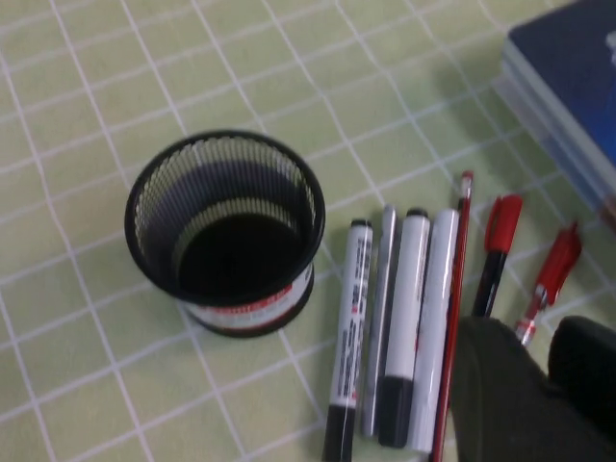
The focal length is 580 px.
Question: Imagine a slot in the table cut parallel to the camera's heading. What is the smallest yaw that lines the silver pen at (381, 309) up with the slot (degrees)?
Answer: Approx. 10°.

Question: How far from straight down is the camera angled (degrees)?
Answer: Approx. 23°.

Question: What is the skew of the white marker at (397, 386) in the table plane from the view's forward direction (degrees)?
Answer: Approx. 11°.

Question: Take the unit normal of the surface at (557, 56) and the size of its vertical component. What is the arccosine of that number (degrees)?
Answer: Approx. 8°.

